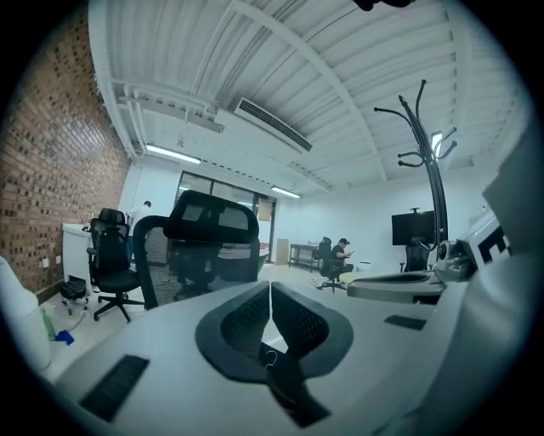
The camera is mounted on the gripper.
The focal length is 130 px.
Prompt: Give the 3D distance separating pixel [292, 127] and pixel [288, 209]. Answer in m.
Response: 5.97

Prompt: Okay, pixel [351, 238] versus pixel [196, 120]: which one's closer to the camera?
Response: pixel [196, 120]

Prompt: Of pixel [387, 261] and pixel [292, 127], which one is farther from the camera?
Response: pixel [387, 261]

Prompt: How far is pixel [196, 120] to pixel [387, 261] in m?
Response: 8.71

Prompt: How far is pixel [208, 129] from me, looking through this camera in m?
Response: 3.19

Prompt: Next, the distance between pixel [284, 212] and pixel [208, 129]. Answer in m.
Response: 6.62

Prompt: Estimate the distance between the camera and pixel [284, 212]. Answer in m.
Response: 8.80

Prompt: In this picture, how far from the camera is pixel [288, 209] in m?
Response: 8.92

